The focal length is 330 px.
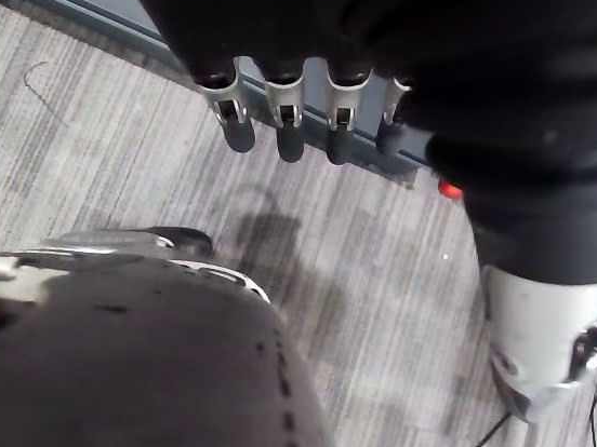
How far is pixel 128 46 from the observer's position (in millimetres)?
514

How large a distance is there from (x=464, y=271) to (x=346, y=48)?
635mm

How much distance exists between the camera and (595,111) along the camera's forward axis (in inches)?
2.55

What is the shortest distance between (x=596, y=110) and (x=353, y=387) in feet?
1.879

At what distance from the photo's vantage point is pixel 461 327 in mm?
595

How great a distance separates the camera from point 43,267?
14.3 centimetres

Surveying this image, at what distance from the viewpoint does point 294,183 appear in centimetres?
55.3

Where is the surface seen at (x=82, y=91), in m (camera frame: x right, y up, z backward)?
(-0.307, 0.189, -0.503)

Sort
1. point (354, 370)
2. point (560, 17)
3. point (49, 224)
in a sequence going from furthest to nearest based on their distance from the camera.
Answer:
point (354, 370) → point (49, 224) → point (560, 17)

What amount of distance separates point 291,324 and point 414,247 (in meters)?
0.263

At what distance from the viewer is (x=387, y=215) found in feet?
1.908

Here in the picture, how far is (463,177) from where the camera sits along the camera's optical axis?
5.8 centimetres

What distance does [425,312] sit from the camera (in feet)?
1.912

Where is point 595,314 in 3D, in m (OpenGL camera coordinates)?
(0.062, -0.019, -0.062)

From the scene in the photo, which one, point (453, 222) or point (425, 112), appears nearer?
point (425, 112)

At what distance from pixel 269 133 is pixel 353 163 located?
15.2 centimetres

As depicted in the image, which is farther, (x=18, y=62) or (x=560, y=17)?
(x=18, y=62)

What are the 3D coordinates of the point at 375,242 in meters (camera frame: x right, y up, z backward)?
(0.140, -0.034, -0.573)

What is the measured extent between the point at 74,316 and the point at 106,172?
44.5 centimetres

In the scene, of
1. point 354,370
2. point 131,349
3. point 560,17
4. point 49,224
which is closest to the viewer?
point 560,17

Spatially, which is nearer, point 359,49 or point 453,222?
point 359,49

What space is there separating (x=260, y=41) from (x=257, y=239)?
0.463 meters

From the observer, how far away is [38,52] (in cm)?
49.6
